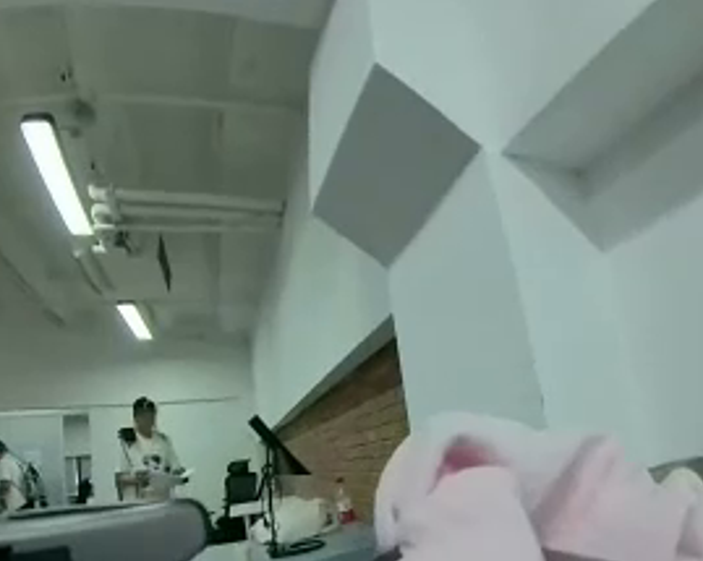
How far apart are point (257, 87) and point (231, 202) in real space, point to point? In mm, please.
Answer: 804 mm
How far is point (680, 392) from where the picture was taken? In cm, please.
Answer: 37.8 cm
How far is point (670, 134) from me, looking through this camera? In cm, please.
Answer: 42.2 cm
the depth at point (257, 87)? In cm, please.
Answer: 226.5 cm
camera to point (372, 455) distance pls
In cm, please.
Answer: 145.9 cm
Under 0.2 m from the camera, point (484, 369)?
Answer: nope
